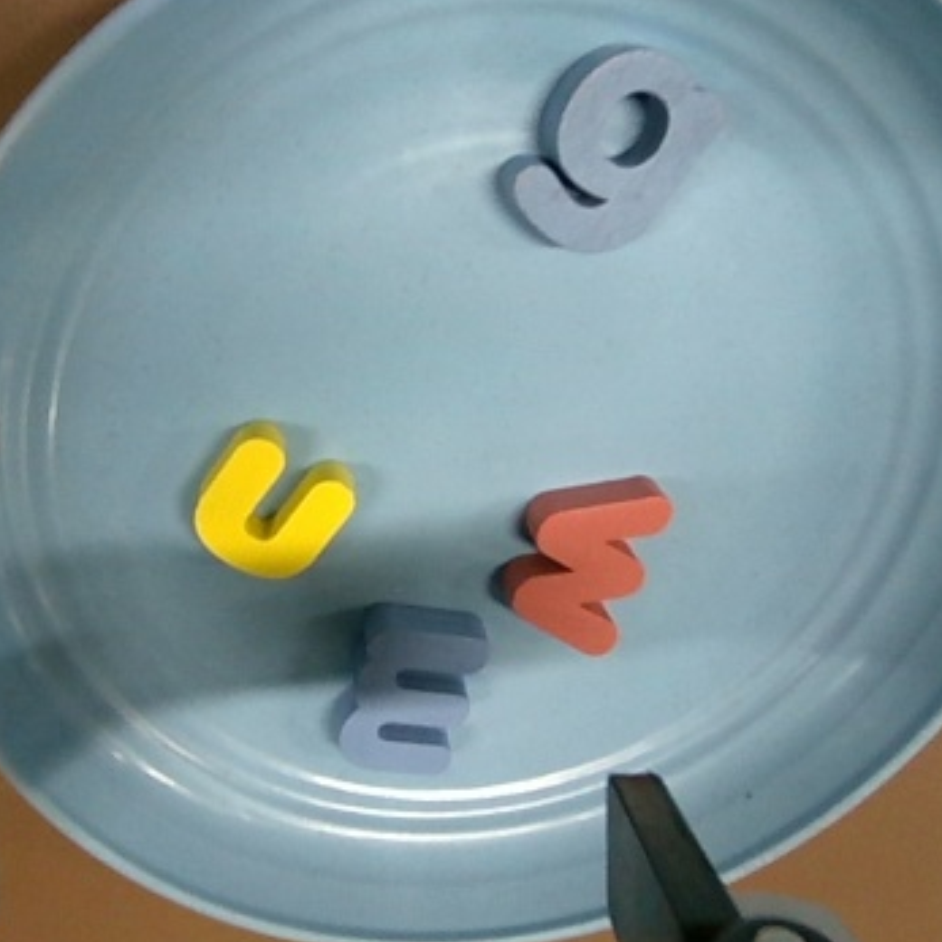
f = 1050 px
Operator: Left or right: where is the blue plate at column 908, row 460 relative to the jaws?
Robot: right
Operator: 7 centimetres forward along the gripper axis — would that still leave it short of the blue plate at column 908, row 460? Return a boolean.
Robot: False
